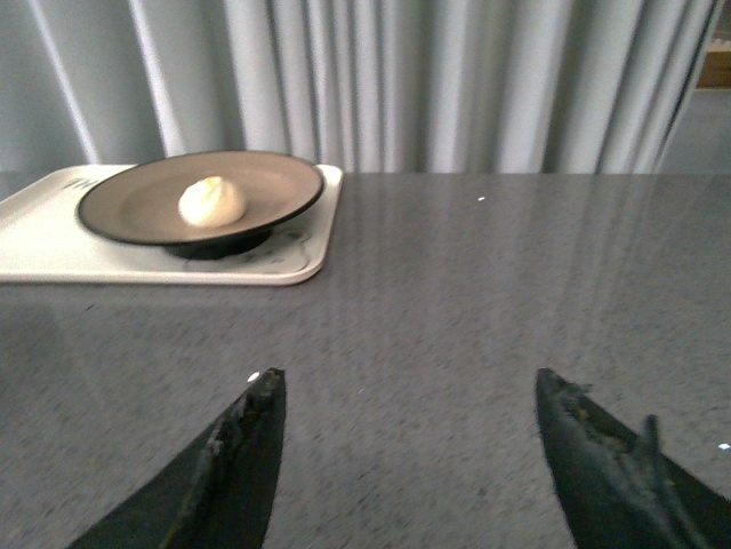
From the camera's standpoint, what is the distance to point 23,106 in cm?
62.6

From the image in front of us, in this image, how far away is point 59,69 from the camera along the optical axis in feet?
1.844

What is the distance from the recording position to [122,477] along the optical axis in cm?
23.6

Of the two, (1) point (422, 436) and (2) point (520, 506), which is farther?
(1) point (422, 436)

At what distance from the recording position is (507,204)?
542 millimetres

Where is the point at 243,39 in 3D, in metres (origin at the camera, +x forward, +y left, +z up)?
(0.544, 0.147, 0.290)

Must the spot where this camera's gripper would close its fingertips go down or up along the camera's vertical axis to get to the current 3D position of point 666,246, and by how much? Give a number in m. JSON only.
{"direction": "up", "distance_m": 0.056}

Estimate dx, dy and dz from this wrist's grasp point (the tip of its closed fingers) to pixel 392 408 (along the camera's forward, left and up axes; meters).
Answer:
(0.174, -0.008, -0.055)

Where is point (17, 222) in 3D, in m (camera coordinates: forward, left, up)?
(0.506, 0.391, 0.065)

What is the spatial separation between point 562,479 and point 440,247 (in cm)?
37.1

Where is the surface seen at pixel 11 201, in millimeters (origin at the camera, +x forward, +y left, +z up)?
(524, 412, 91)

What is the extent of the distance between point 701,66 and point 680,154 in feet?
0.408

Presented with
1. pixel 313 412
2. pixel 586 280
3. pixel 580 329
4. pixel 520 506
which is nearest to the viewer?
pixel 520 506

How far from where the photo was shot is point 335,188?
568 mm

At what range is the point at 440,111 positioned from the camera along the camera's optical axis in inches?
23.36

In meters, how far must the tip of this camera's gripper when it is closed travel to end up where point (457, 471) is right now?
0.163

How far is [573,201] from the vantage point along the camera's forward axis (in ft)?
1.789

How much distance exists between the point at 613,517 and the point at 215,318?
12.63 inches

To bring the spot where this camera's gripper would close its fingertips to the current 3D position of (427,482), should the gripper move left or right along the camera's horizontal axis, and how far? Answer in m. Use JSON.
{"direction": "right", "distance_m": 0.024}

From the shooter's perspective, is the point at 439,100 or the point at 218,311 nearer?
the point at 218,311

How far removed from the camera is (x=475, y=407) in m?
0.275

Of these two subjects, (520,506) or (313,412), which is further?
(313,412)

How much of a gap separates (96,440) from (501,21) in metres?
0.588

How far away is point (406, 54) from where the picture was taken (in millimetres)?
549

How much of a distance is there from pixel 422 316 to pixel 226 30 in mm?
452

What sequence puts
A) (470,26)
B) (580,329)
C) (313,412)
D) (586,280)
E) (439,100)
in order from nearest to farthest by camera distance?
(313,412)
(580,329)
(586,280)
(470,26)
(439,100)
